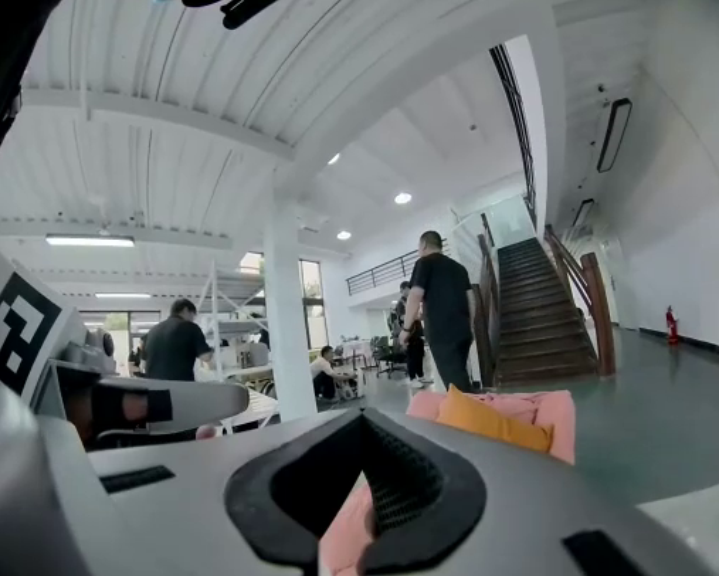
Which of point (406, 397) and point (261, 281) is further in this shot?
point (406, 397)

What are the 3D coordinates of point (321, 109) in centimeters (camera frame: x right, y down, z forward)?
(-30.1, -139.8, 142.0)

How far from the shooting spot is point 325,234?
783.8 cm

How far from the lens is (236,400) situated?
12.9cm

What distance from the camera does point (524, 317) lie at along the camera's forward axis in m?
2.788

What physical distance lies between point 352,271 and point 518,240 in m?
6.097

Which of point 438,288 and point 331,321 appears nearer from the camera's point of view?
point 438,288

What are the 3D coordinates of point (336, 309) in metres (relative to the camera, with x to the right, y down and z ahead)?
(-0.869, 0.837, 8.117)

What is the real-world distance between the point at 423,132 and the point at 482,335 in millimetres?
4728

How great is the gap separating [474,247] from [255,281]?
3.484 m

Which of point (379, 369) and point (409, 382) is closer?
point (409, 382)

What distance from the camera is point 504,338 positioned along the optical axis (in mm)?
2670

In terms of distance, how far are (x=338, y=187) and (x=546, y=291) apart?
5614 millimetres

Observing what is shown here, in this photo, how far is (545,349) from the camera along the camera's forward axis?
2085 mm

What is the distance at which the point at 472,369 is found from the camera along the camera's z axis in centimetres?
230.2

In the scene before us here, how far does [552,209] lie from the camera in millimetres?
2678

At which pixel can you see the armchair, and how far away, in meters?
(538, 410), 0.520 meters

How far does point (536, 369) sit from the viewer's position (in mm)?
1901
